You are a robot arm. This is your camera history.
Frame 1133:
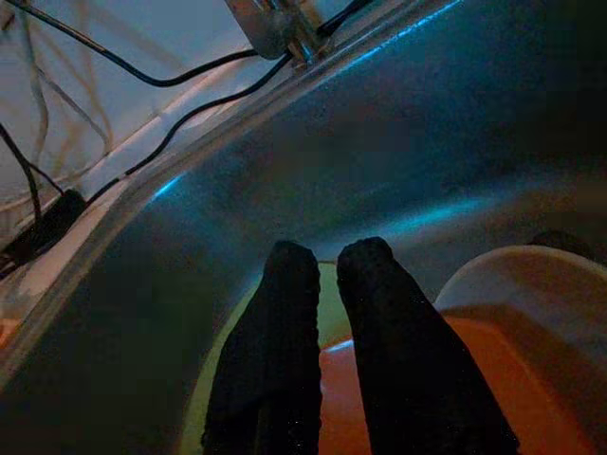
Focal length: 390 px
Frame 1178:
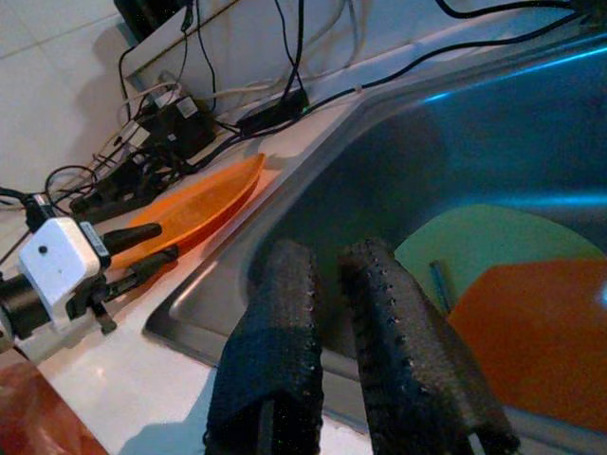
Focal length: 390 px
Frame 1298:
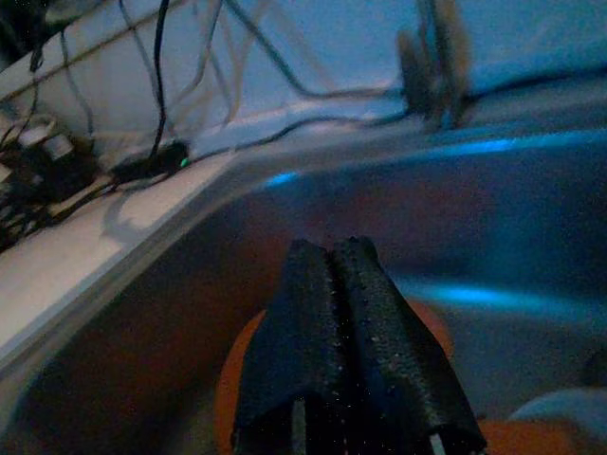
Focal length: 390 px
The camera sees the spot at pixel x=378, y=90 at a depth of 16.0 inches.
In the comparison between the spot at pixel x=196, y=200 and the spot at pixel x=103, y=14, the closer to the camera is the spot at pixel x=196, y=200.
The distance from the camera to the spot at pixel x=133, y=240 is 14.9 inches.
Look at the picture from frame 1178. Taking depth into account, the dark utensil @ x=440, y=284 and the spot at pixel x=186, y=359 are 10.7 inches apart.
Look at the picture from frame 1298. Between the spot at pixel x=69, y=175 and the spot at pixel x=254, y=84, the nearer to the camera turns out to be the spot at pixel x=254, y=84.
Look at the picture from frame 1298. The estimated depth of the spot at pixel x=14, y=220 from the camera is 22.6 inches.
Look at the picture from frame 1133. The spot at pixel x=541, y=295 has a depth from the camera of 7.0 inches.
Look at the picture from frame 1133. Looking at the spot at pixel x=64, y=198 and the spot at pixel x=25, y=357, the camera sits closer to the spot at pixel x=25, y=357.
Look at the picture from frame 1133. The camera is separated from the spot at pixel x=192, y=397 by 13.9 inches.
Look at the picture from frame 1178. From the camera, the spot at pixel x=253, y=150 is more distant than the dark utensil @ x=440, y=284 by 7.7 inches.
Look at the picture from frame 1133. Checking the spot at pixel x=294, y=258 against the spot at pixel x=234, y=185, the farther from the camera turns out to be the spot at pixel x=234, y=185.
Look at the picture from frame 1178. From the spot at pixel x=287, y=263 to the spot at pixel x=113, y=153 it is 30.9 inches.
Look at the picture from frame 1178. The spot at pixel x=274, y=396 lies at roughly 2.2 inches from the camera.
